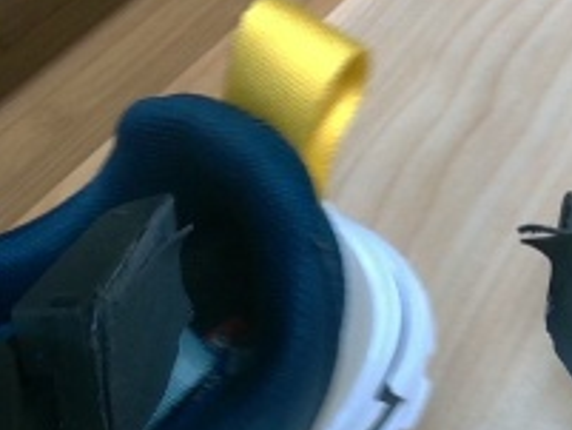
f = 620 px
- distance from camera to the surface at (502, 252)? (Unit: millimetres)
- 198 millimetres
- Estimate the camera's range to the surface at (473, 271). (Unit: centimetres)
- 19.5 centimetres
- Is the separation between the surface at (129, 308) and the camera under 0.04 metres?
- No
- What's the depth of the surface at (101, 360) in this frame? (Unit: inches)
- 2.9 inches
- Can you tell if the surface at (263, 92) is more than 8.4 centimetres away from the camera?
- Yes
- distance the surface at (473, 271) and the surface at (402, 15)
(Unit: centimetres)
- 12.7 centimetres
